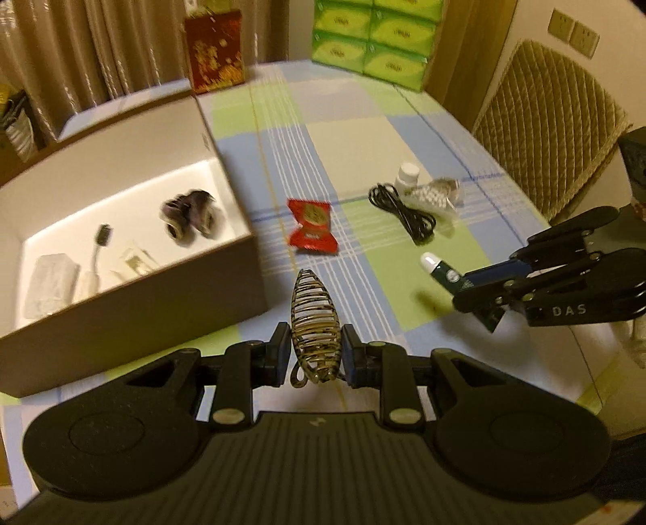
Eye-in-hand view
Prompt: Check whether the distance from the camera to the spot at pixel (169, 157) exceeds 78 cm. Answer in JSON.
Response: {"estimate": false}

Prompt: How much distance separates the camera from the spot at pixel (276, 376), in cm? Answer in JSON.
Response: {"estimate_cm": 10.0}

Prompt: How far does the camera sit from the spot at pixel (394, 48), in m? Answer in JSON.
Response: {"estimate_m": 0.472}

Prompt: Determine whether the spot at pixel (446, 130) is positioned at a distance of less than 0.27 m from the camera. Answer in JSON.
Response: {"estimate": false}

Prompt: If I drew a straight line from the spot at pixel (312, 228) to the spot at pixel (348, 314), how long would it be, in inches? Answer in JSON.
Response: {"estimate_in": 3.5}

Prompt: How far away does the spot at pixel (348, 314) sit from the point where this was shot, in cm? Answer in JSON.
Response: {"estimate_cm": 27.3}

